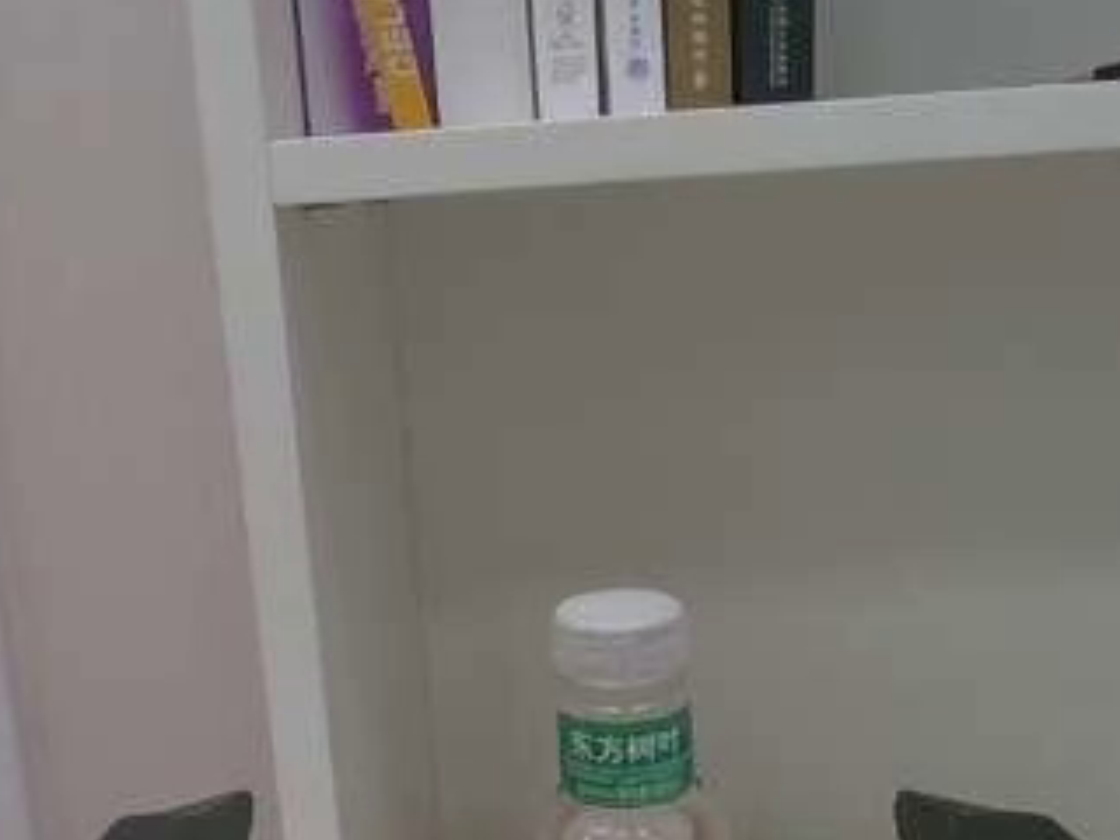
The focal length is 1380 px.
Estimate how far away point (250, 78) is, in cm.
38.3
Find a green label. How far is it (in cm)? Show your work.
Location: (621, 761)
Opposite edges: (560, 763), (693, 755)
Apparent size = sqrt((693 - 560)^2 + (763 - 755)^2) = 133 px
Actual size ≈ 4.0 cm
Distance = focal length * actual size / apparent size = 1380 * 4.0 / 133 = 41.5 cm
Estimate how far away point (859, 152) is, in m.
0.379
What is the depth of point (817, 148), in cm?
37.9
